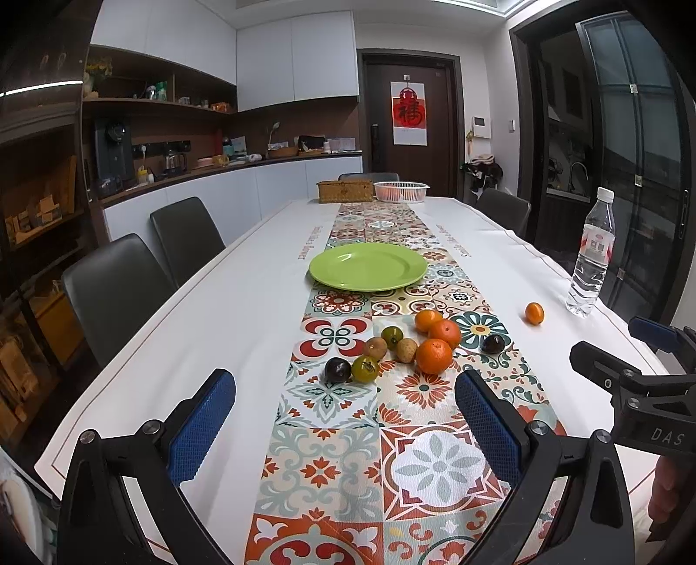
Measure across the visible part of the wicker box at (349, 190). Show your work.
True size ~ 25.4 cm
Edge pixels: (318, 192), (374, 190)
Size in the image = sqrt((374 - 318)**2 + (192 - 190)**2) = 56 px
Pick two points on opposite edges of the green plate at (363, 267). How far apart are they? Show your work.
True size ~ 21.4 cm
Edge pixels: (309, 267), (426, 267)
Size in the image = 426 - 309 = 117 px
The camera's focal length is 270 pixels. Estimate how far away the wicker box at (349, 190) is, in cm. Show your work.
Distance from the camera = focal length * true size / size in the image = 270 * 25.4 / 56 = 122.5 cm
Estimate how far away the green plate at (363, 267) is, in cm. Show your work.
Distance from the camera = focal length * true size / size in the image = 270 * 21.4 / 117 = 49.4 cm
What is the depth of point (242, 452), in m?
0.196
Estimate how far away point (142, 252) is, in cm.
70.9
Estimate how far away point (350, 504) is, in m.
0.156
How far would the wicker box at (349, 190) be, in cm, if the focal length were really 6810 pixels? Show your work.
Distance from the camera = focal length * true size / size in the image = 6810 * 25.4 / 56 = 3088.8 cm
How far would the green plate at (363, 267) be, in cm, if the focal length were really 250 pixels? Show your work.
Distance from the camera = focal length * true size / size in the image = 250 * 21.4 / 117 = 45.7 cm
